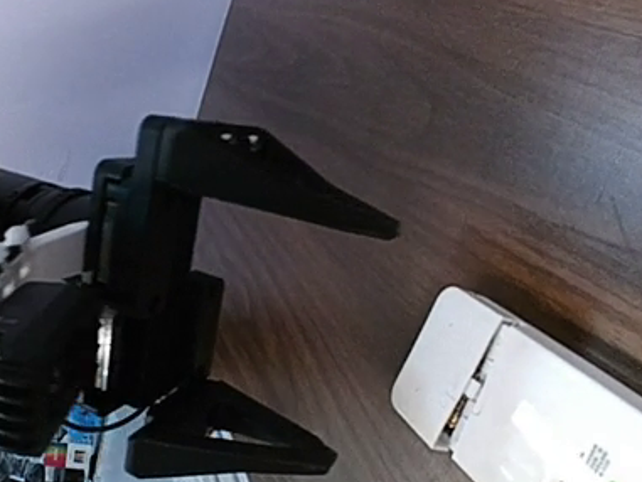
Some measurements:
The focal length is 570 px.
Say which is nearer to the lens: the spot at (167, 49) or the spot at (327, 393). Answer in a sentence.
The spot at (327, 393) is nearer.
Please identify which of the spot at (191, 130) and the spot at (415, 462) is nearest the camera. Tell me briefly.
The spot at (191, 130), I think.
How far does the spot at (302, 369) lie from the point of view of this shot? Answer in a sentence.
Its depth is about 34.1 centimeters.
Which one is closer up, the spot at (277, 85) or the spot at (49, 26)? Answer in a sentence.
The spot at (277, 85) is closest.
